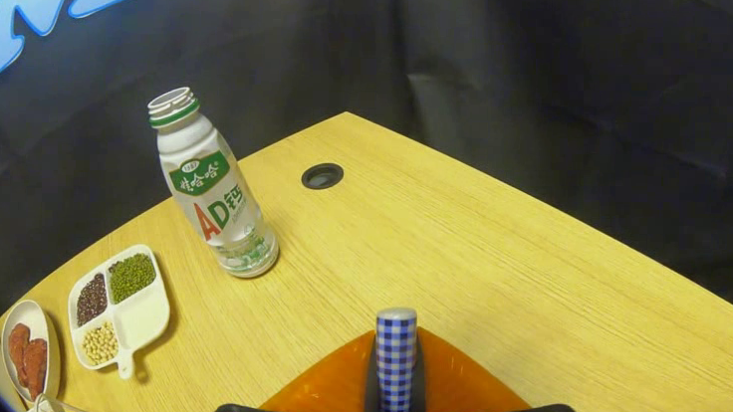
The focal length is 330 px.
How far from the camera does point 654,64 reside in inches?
13.12

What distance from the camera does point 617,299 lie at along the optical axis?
20.1cm

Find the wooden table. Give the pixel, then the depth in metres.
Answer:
(551, 274), 0.240 metres

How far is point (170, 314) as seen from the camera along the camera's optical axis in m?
0.263

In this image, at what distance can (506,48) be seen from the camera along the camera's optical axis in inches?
20.71

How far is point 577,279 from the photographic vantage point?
0.751ft

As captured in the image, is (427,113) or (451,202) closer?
(451,202)

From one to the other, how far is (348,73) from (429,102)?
20.7 cm

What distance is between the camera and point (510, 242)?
0.908 ft

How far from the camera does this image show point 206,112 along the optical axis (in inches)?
20.77

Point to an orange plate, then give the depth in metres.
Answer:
(337,387), 0.093 metres

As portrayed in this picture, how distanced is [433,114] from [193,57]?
55.1cm

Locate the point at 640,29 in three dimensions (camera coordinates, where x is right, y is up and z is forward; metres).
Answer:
(0.448, 0.350, 0.315)

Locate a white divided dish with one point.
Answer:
[120, 309]

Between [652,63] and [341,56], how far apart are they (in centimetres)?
62.7

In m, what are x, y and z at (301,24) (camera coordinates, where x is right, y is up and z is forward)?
(-0.142, 0.418, 0.555)

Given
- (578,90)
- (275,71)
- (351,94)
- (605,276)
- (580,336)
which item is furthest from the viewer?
(351,94)

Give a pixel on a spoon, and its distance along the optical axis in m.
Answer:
(397, 363), 0.096 m

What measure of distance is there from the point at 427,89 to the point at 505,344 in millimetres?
668

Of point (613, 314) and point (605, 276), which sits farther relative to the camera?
point (605, 276)

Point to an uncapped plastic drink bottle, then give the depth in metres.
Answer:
(215, 185), 0.218 metres

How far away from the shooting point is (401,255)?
29.1cm
